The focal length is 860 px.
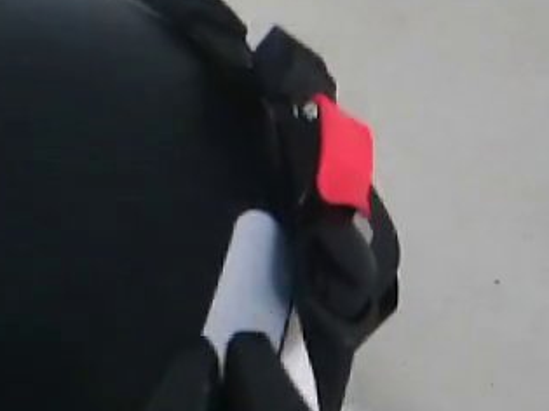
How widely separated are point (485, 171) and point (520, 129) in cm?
3.6

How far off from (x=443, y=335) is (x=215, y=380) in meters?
0.43

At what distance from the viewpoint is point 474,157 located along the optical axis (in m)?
0.58

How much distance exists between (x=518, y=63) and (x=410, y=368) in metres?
0.23

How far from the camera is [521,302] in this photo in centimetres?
50.2

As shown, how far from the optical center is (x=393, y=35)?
70.1cm

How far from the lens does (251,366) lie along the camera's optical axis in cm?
10.5

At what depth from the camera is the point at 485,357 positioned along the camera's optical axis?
0.50 m

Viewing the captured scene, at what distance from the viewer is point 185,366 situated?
10.4 cm

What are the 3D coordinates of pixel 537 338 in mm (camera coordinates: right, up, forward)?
(143, -72, 485)

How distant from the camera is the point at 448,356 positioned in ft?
1.67

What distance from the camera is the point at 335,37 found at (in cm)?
74.8

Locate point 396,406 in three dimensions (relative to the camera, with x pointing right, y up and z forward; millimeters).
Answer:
(70, -117, 512)

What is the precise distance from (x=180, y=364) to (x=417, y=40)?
0.61 metres

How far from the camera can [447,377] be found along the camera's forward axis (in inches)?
19.80

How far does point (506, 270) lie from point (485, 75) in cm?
16.3

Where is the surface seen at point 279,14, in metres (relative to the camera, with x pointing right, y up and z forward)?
(0.005, 0.184, 0.821)
